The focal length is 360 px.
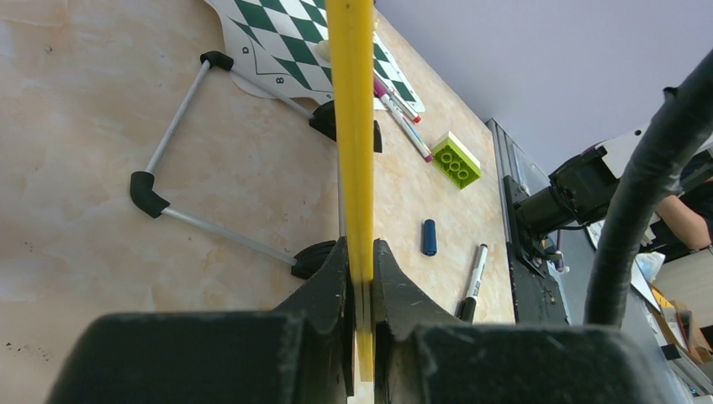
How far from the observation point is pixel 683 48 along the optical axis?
649mm

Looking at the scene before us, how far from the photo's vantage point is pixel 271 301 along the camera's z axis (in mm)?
208

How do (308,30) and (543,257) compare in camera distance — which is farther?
(543,257)

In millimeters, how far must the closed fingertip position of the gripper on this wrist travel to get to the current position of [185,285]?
96

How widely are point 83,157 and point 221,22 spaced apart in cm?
17.7

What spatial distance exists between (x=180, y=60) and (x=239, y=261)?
156 millimetres

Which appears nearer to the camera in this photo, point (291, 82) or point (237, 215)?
point (237, 215)

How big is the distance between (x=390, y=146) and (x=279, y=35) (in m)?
0.162

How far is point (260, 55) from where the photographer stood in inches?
12.49

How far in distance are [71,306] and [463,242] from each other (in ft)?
1.155

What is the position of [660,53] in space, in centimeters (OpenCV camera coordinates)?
(54.8, -27.3, 66.0)

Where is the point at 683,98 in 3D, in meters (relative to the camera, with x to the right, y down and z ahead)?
(0.057, -0.018, 0.064)

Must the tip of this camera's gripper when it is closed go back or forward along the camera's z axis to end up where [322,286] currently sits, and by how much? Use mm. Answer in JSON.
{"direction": "back", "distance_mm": 54}

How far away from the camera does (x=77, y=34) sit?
0.694ft

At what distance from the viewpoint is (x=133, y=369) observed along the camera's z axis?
0.031 m

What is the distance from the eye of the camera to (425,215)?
15.13 inches

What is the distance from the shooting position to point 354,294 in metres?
0.106

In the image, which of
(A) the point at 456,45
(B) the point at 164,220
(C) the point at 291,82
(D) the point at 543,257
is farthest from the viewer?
(A) the point at 456,45

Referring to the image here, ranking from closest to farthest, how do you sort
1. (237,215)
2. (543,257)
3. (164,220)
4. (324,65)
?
(164,220), (237,215), (324,65), (543,257)

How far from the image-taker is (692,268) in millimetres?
3608

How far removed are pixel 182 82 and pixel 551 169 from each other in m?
0.820

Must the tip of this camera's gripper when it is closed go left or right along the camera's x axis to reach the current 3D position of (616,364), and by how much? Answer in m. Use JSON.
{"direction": "right", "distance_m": 0.023}

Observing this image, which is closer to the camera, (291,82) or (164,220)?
(164,220)

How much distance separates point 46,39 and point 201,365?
251 millimetres

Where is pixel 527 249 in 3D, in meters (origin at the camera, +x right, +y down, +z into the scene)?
(0.230, 0.066, 0.505)

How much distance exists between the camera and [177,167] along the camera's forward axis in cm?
21.1

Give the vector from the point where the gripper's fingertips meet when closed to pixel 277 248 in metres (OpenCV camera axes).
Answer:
(-0.054, 0.010, 0.082)
